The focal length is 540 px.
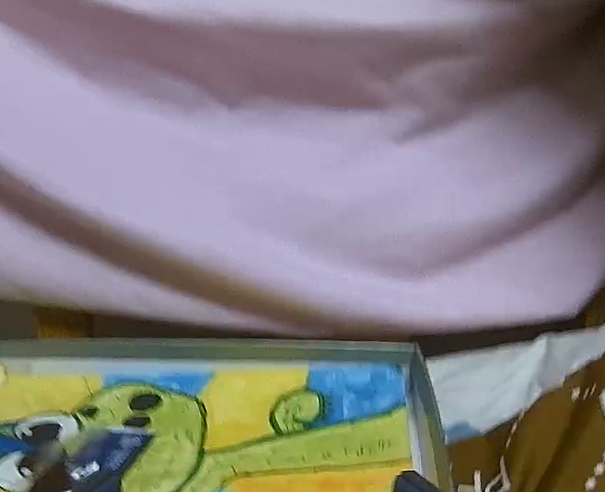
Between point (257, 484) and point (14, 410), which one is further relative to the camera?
point (14, 410)

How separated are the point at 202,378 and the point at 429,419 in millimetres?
168

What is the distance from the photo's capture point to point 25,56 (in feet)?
1.357

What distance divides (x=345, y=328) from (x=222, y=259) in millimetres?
99

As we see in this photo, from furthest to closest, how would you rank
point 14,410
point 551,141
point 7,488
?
point 551,141
point 14,410
point 7,488

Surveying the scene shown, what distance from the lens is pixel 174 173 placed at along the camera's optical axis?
0.399m

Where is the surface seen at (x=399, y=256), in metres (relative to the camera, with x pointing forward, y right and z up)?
(0.390, 0.071, -0.006)

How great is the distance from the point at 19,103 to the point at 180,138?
0.460ft

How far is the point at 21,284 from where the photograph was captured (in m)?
0.387

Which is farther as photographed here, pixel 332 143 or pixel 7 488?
pixel 332 143

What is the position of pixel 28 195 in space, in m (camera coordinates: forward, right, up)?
(0.368, -0.203, 0.045)

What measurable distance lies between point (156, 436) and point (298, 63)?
0.968 feet

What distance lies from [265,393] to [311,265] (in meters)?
0.095

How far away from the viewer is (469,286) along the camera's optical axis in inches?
15.16

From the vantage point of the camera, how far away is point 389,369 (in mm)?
361

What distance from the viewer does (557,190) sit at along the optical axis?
15.72 inches

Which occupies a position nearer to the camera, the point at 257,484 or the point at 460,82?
the point at 257,484

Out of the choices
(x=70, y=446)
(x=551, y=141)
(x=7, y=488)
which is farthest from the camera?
(x=551, y=141)

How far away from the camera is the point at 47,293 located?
1.281 ft

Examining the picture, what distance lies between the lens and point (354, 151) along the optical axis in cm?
42.4

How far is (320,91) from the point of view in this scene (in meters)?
0.422

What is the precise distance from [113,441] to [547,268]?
0.340m

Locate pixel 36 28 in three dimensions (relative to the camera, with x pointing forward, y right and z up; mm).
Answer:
(408, -225, 203)
